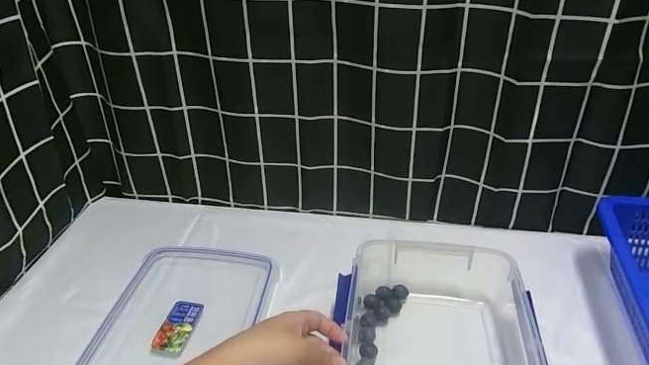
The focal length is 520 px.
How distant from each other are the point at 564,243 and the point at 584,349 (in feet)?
0.591

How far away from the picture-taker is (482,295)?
23.99 inches

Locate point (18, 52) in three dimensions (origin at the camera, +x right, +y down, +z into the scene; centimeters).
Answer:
(-33.3, -15.7, 55.6)

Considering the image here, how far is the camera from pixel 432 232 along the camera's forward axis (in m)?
0.739

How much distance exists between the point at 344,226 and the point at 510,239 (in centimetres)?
23.0

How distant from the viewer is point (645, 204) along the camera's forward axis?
60.8cm

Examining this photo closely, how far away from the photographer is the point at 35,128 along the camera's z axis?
0.620m

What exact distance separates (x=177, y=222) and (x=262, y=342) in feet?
1.244

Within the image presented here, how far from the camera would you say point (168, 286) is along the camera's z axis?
2.071 ft

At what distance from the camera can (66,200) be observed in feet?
2.333

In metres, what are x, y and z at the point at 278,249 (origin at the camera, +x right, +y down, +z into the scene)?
(-0.062, 0.099, 0.697)

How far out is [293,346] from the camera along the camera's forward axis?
426 millimetres

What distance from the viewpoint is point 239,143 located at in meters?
0.715

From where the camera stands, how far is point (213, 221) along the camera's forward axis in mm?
748

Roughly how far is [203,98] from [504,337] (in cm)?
48.6

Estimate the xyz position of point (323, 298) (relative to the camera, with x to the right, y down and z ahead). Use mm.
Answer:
(-1, 151, 621)
